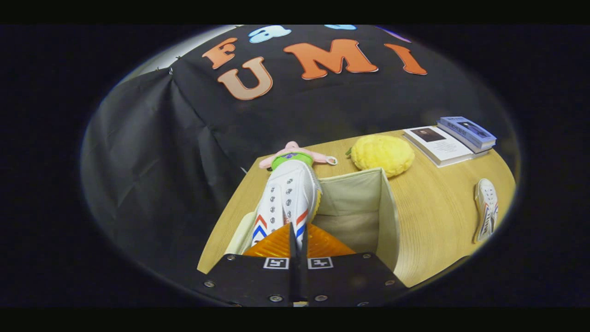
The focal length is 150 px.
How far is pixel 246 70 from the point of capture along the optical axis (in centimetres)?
53.3

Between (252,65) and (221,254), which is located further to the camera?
(252,65)

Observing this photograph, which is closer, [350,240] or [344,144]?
[350,240]

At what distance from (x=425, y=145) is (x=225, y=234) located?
68.4cm

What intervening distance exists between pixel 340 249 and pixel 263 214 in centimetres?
9.4

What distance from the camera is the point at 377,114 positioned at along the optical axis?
0.588 meters

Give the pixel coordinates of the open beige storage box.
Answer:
[385, 207]

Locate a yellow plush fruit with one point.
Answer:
(381, 154)

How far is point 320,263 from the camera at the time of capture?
2.59 inches

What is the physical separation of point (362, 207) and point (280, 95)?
0.639 meters

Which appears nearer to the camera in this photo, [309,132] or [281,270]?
[281,270]

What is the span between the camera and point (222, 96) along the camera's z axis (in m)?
0.649

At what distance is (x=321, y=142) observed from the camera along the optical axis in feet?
2.484

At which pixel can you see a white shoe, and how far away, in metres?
(288, 198), 0.149 metres

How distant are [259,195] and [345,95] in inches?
23.14

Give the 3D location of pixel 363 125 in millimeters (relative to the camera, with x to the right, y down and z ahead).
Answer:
(306, -254, 645)

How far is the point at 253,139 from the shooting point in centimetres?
82.4

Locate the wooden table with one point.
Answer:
[428, 244]

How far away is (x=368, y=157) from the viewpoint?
0.346 meters

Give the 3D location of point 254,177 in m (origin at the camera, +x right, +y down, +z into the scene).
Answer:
(-0.188, 0.025, 0.609)

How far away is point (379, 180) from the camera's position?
0.216 metres
